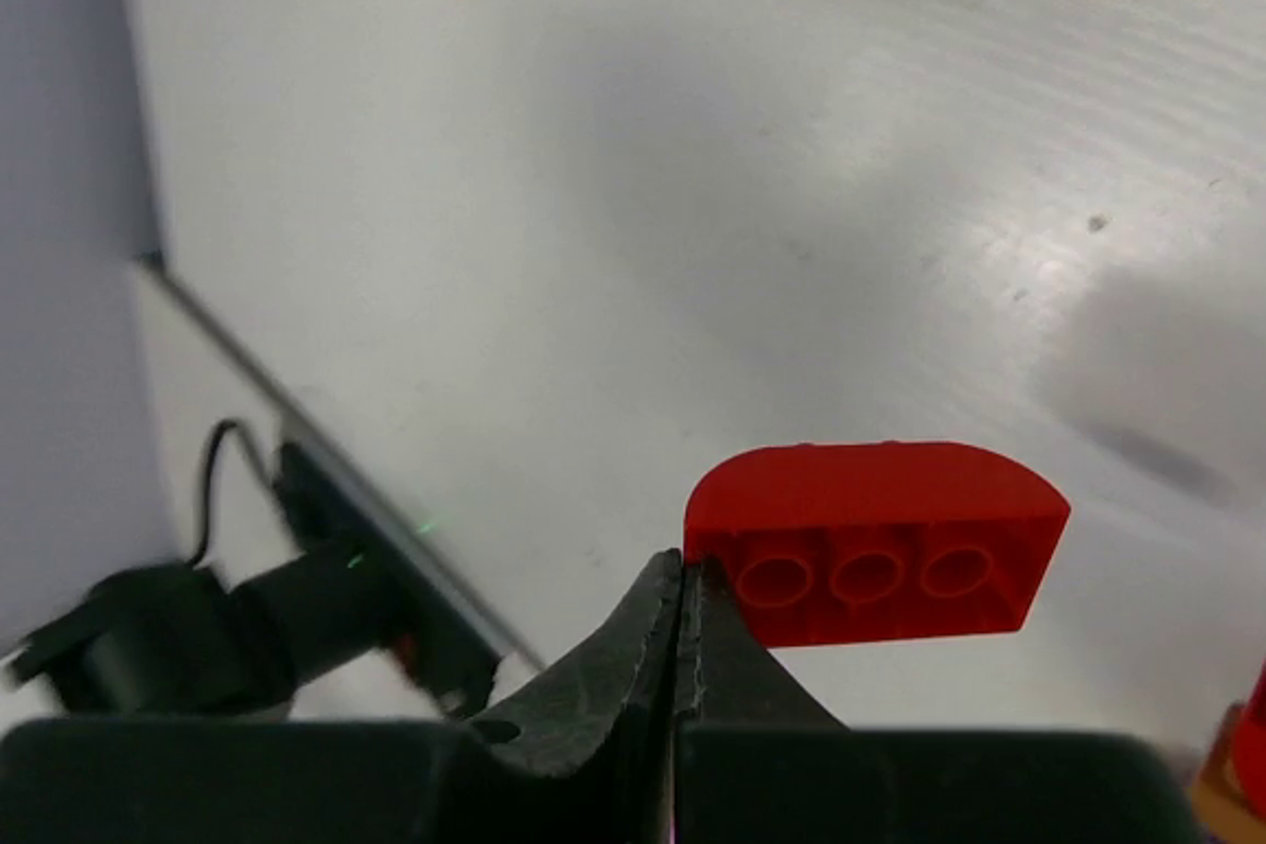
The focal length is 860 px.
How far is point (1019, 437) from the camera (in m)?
0.201
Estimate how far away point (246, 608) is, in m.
0.411
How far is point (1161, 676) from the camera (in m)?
0.197
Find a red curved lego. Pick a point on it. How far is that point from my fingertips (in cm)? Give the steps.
Where the fingertips would meet: at (687, 574), depth: about 14.9 cm
Red curved lego: at (888, 538), depth: about 13.8 cm
Ahead = object depth - fingertip depth = 13.8 - 14.9 = -1.1 cm
Right of the fingertips: about 3.3 cm
Down from the fingertips: about -0.7 cm
Straight-line distance = sqrt(ahead^2 + right^2 + down^2) = sqrt((-1.1)^2 + 3.3^2 + (-0.7)^2) = 3.5 cm
